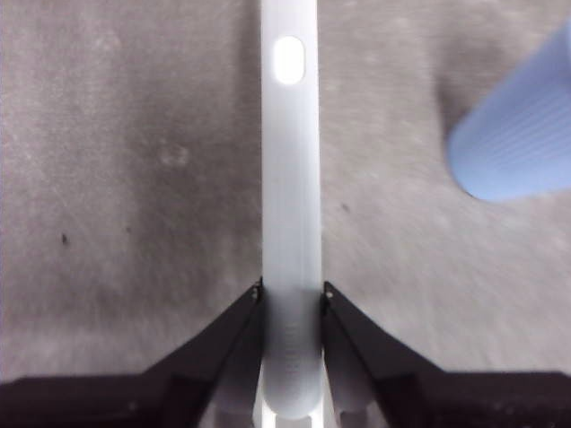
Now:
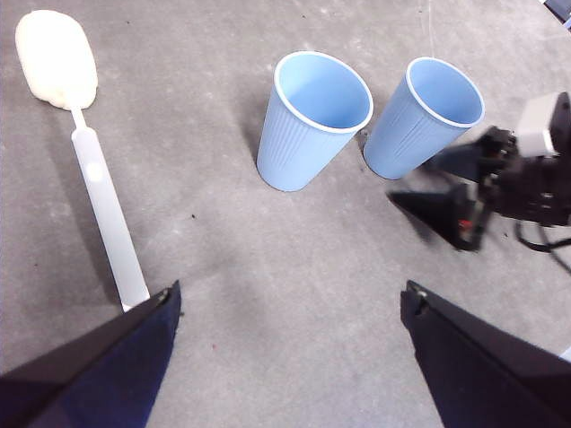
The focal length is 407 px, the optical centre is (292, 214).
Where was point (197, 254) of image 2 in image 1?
[340, 268]
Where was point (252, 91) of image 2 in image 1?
[461, 31]
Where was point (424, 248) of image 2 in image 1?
out of view
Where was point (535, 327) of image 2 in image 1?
out of view
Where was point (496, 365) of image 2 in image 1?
on the gripper
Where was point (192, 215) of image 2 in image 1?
[344, 206]
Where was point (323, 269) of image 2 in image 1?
[506, 335]
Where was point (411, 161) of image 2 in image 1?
out of view
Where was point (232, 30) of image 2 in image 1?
out of view
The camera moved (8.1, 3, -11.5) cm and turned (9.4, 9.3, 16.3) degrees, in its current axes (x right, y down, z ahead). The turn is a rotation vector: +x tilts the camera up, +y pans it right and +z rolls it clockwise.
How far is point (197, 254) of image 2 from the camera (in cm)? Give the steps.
Match in image 1: (340, 268)
Lens distortion: small
Without the rotation = (340, 268) rotated by (-9.4, -9.3, -16.3) degrees = (298, 330)
Parallax in x = 298 - 197 = 101 px
Pixels from centre = 298 - 292 = 6 px
Depth = (focal length * move right - pixels from centre * move ahead) / parallax = (407 * 8.1 - 6 * (-11.5)) / 101 = (3296.7 - (-69)) / 101 = 3365.7 / 101 = 33.3 cm
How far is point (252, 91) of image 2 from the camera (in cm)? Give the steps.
Match in image 1: (461, 31)
Lens distortion: small
Without the rotation = (461, 31) rotated by (-9.4, -9.3, -16.3) degrees = (338, 85)
Parallax in x = 338 - 252 = 86 px
Pixels from centre = 338 - 292 = 46 px
Depth = (focal length * move right - pixels from centre * move ahead) / parallax = (407 * 8.1 - 46 * (-11.5)) / 86 = (3296.7 - (-529)) / 86 = 3825.7 / 86 = 44.5 cm
